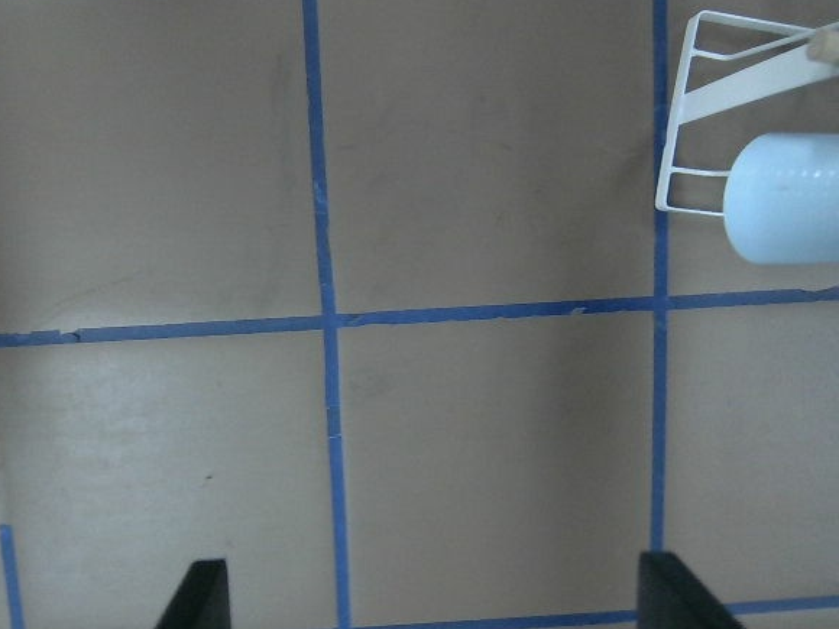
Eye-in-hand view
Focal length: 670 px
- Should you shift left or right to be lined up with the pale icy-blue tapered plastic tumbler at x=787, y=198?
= right
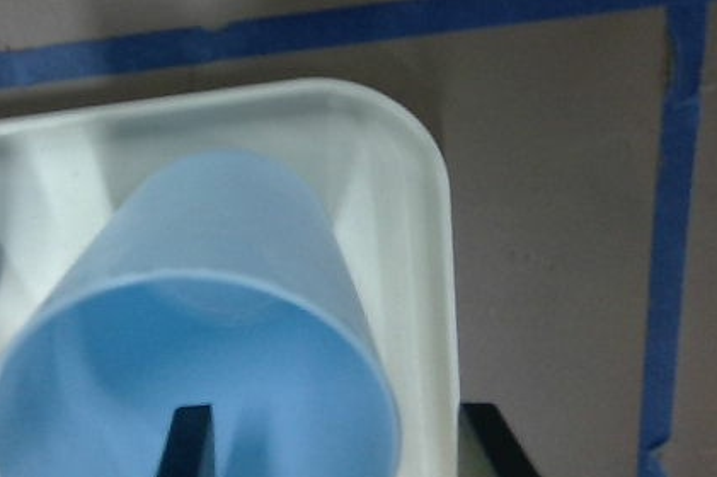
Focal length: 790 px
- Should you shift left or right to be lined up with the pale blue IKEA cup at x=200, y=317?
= left
